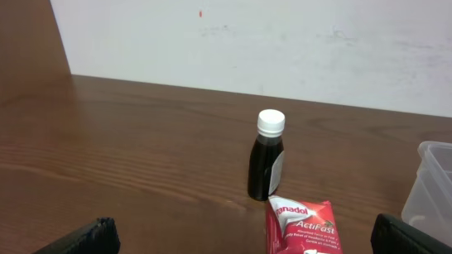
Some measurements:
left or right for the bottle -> right
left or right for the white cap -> right
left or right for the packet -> right
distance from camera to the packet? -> 23.9 cm
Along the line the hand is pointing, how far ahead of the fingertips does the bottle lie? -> 19.7 cm
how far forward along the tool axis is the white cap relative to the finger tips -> 19.7 cm
